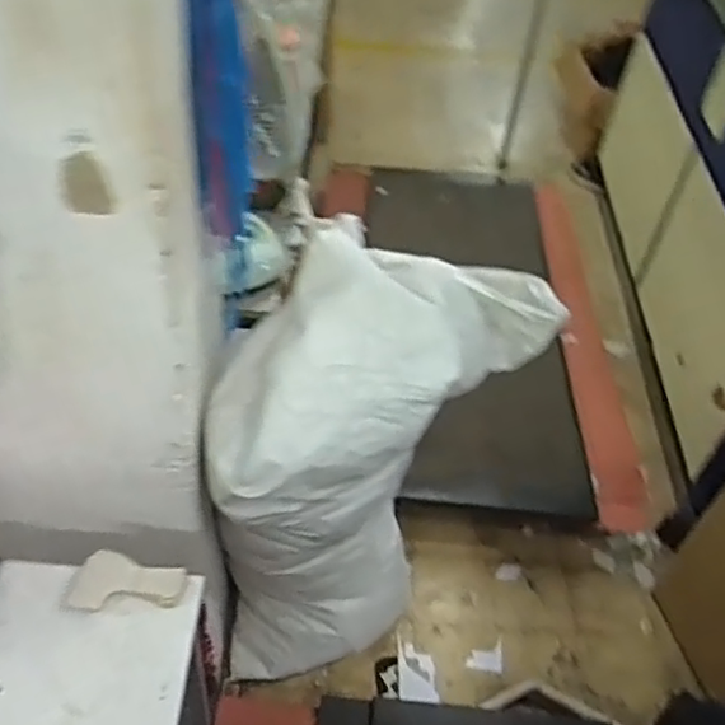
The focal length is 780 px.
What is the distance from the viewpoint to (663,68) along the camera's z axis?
2.64 m

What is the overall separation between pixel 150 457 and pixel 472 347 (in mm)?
515

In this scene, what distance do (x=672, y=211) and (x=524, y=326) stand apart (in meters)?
1.37

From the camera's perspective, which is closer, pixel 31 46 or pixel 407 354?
pixel 31 46

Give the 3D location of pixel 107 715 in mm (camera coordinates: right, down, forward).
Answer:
(-329, 455, 951)

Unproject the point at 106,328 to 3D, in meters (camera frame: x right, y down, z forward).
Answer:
(-0.326, -0.040, 0.976)

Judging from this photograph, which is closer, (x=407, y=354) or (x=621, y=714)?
(x=407, y=354)

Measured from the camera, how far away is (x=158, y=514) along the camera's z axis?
1.22 metres

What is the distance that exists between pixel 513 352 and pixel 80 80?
0.84 meters

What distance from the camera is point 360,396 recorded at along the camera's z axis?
1.09 metres

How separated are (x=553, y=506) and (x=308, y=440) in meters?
1.10

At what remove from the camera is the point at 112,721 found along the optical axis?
0.94 m

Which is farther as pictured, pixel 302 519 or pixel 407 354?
pixel 302 519

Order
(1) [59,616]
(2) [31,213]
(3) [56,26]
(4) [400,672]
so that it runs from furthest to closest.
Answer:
(4) [400,672]
(1) [59,616]
(2) [31,213]
(3) [56,26]

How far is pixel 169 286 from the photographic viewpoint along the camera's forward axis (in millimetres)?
950

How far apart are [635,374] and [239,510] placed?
169.8cm

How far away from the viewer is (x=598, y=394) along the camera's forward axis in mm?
2220

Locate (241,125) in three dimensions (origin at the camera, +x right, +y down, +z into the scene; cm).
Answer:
(-16.5, -31.2, 106.6)

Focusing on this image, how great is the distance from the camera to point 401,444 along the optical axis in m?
1.18

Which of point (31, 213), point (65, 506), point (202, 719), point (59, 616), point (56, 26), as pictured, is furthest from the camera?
point (202, 719)

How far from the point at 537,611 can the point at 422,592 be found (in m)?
0.29

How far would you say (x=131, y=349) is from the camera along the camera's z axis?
995 mm

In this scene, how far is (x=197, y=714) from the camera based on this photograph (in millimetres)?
1500
